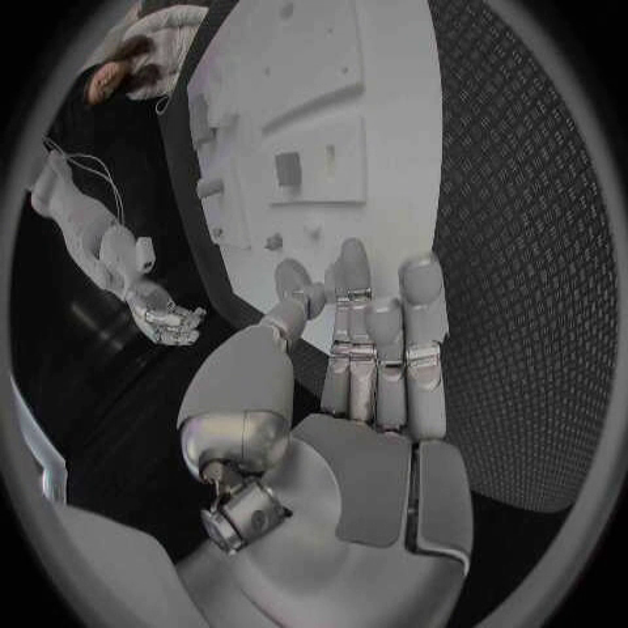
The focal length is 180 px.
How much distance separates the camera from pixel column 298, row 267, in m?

0.20 m

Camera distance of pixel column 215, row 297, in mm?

602 mm

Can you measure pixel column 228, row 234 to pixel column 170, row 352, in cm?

139 cm

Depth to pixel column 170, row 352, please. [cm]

114 cm

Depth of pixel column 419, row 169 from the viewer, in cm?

9 cm

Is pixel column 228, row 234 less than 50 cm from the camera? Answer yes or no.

yes

